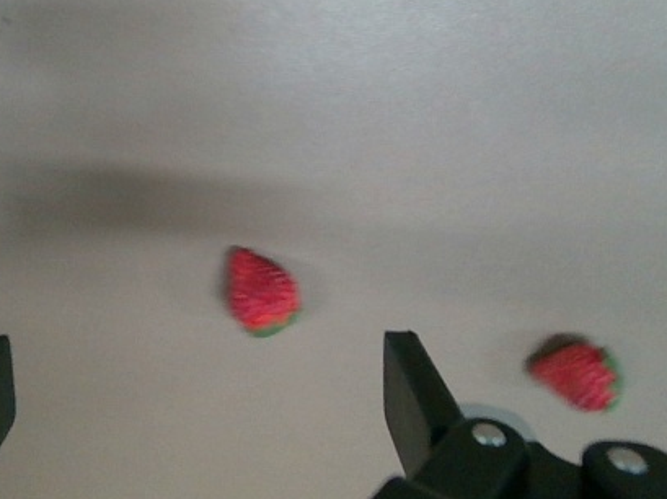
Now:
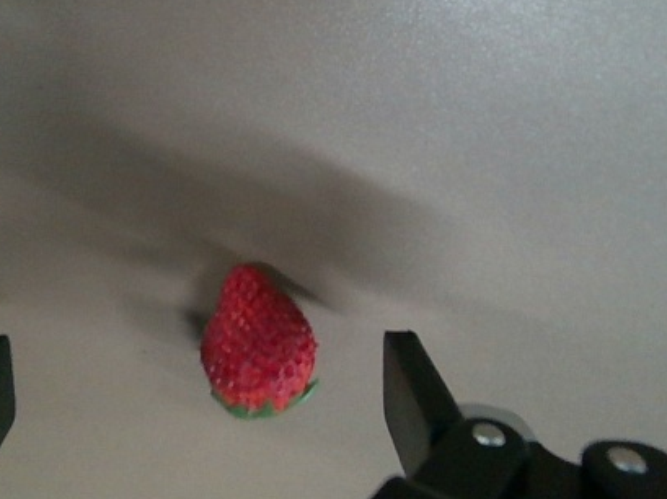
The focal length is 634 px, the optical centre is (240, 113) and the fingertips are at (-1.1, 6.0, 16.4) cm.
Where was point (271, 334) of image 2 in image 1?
[265, 279]
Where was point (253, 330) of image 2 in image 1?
[252, 280]
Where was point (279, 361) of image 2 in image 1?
[272, 293]
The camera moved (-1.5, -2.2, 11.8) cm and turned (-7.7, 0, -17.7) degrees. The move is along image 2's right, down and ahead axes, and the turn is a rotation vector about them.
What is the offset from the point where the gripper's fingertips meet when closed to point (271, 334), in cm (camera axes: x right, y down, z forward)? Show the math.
In image 1: (265, 279)
Lens distortion: small
Corrected for the turn = (265, 279) rotated by (7.7, 0, 17.7) degrees = (227, 192)
Shift in y = 192 - 334 = -142 px
Pixels from centre = 192 - 113 = 79 px
Depth = (focal length * move down - pixels from centre * move ahead) / shift = (634 * (-2.2) - 79 * 11.8) / (-142) = (-1394.8 - 932.2) / (-142) = -2327 / (-142) = 16.4 cm
Right of the camera = (x - centre x) * depth / focal length = (271 - 240) * 16.4 / 634 = 0.8 cm
Down from the camera = (y - centre y) * depth / focal length = (334 - 113) * 16.4 / 634 = 5.7 cm
From the fingertips = (right, down, depth) - fingertips = (0.8, 5.7, 16.4) - (-1.1, 6.0, 16.4) = (1.9, -0.3, 0.0) cm
Between the fingers? yes
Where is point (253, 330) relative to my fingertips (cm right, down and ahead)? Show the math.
In image 1: (252, 280)
Lens distortion: small
Corrected for the turn = (252, 280) rotated by (7.7, 0, 17.7) degrees = (215, 189)
Shift in y = 189 - 330 = -141 px
Pixels from centre = 189 - 113 = 76 px
Depth = (focal length * move down - pixels from centre * move ahead) / shift = (634 * (-2.2) - 76 * 11.8) / (-141) = (-1394.8 - 896.8) / (-141) = -2291.6 / (-141) = 16.3 cm
Right of the camera = (x - centre x) * depth / focal length = (253 - 240) * 16.3 / 634 = 0.3 cm
Down from the camera = (y - centre y) * depth / focal length = (330 - 113) * 16.3 / 634 = 5.6 cm
From the fingertips = (right, down, depth) - fingertips = (0.3, 5.6, 16.3) - (-1.1, 6.0, 16.4) = (1.4, -0.4, -0.1) cm
Between the fingers? yes
